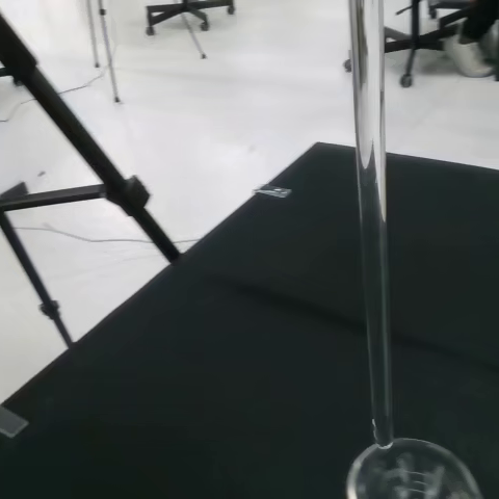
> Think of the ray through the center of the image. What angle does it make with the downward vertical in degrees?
around 56 deg
